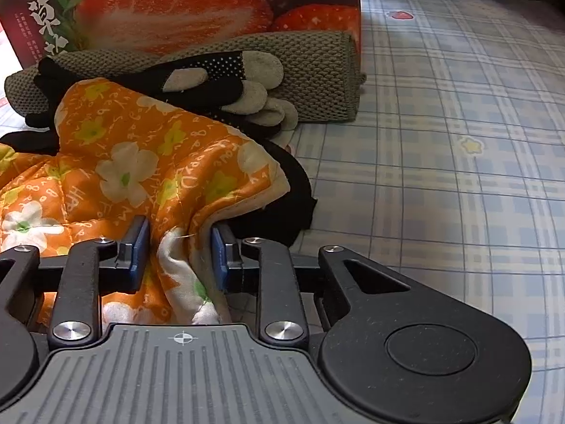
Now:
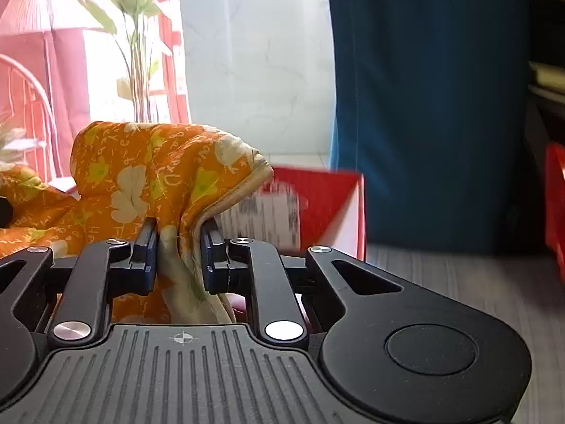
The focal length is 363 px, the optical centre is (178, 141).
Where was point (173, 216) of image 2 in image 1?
moved
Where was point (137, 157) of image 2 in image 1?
moved
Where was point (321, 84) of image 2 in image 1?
out of view
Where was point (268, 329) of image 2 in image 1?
on the gripper
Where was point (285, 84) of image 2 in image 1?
out of view
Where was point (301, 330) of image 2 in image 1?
on the gripper
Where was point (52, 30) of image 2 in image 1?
out of view
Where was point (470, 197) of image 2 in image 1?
out of view
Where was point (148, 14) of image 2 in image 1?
out of view
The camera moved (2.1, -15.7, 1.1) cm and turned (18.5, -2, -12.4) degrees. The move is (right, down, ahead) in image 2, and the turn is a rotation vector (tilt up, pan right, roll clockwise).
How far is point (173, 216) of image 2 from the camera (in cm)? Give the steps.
Same point in image 1: it moved, so can't triangulate
Depth ≈ 13.4 cm
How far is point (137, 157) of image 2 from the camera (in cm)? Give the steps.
Same point in image 1: it moved, so can't triangulate
Depth ≈ 16.6 cm
